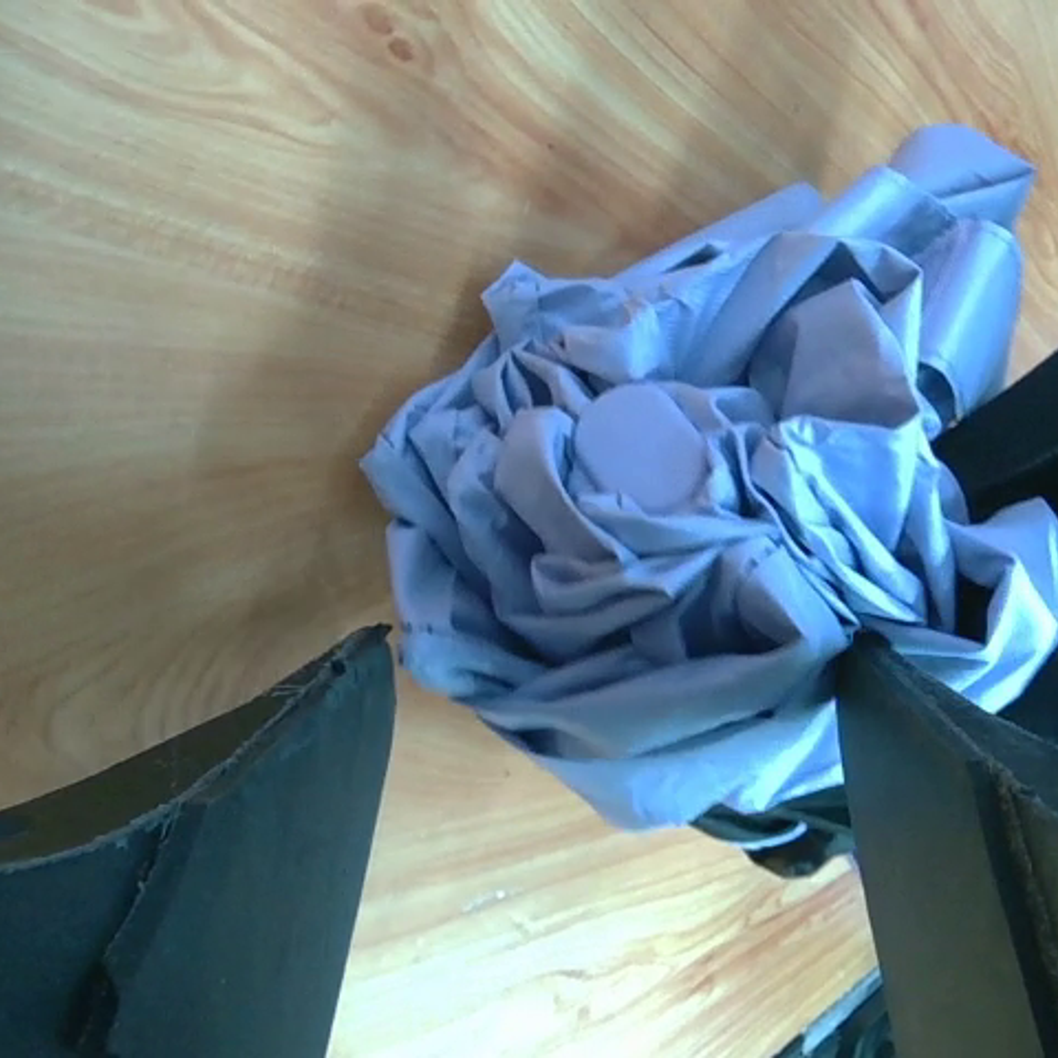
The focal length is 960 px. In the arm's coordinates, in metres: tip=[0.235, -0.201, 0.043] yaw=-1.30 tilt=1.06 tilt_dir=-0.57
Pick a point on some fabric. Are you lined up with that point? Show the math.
Fabric: pixel (666, 490)
Spot straight below the gripper: (442, 597)
Offset right in the picture ≈ -0.007 m, after correcting for the viewing angle (in raw pixels, the point is right of the landing spot)
Offset up in the picture ≈ 0.028 m
Picture right, in the arm's axes = (cos(yaw), sin(yaw)) = (cos(-1.30), sin(-1.30)) = (0.267, -0.964)
Picture up, in the arm's axes = (-sin(yaw), cos(yaw)) = (0.964, 0.267)
Move = offset right × picture right + offset up × picture up = -0.007 × (0.267, -0.964) + 0.028 × (0.964, 0.267) = (0.025, 0.014) m
New position = tip + move = (0.235, -0.201) + (0.025, 0.014) = (0.260, -0.187) m
Length of the move = √(0.025² + 0.014²) = 0.029 m
Lined up (within 0.02 m)? 0.029 ≥ 0.02, so no
